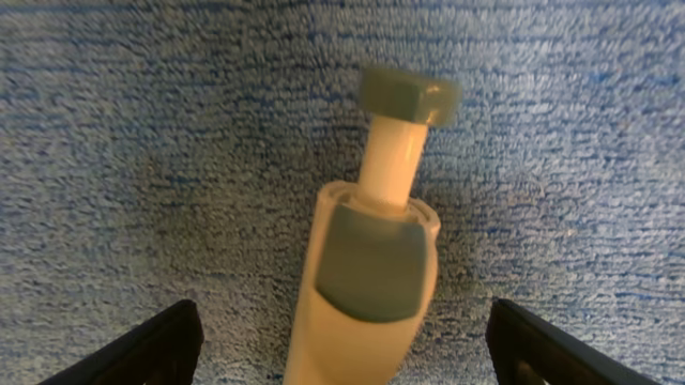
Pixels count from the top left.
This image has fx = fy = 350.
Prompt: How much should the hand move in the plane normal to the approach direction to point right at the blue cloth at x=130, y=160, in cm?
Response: Left 6.5 cm, up 3.7 cm.

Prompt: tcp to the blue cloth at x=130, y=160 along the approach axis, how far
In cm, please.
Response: Roughly 2.5 cm.

